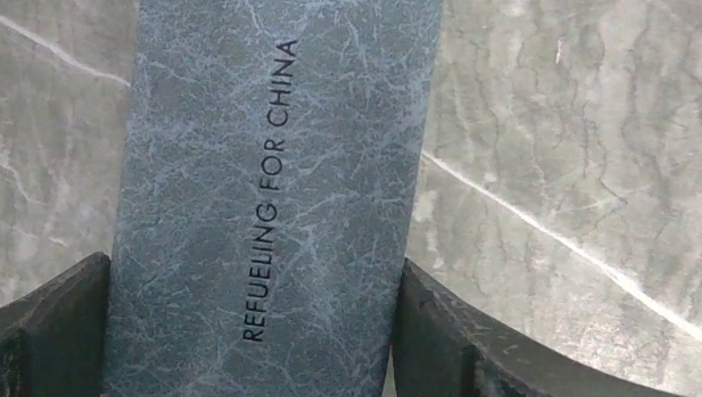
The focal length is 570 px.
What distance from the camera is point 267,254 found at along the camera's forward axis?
12.5 centimetres

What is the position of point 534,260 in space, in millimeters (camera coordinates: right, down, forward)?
(48, 17, 161)

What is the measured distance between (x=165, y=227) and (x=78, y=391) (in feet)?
0.125

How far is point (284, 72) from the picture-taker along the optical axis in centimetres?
12.2

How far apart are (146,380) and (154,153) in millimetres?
52

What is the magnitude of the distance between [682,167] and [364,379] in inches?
3.95

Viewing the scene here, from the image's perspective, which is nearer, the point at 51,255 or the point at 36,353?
the point at 36,353

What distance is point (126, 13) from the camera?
0.156m

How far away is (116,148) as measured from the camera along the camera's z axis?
15.8 cm

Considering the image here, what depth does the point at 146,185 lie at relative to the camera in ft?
0.405

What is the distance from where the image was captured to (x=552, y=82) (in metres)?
0.158

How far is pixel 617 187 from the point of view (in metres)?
0.160

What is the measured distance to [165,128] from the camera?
12.3cm

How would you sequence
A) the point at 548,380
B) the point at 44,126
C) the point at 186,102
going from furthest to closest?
the point at 44,126 → the point at 186,102 → the point at 548,380

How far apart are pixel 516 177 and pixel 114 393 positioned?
115mm

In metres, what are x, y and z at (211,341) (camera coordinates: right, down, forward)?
(-0.031, 0.032, 0.126)

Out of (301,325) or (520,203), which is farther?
(520,203)

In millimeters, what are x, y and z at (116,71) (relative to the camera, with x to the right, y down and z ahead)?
(-67, -37, 157)

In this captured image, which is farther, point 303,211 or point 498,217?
point 498,217

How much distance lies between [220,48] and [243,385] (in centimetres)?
7.5

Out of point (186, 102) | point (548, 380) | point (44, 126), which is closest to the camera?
point (548, 380)

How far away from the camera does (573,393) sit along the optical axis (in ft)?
0.222
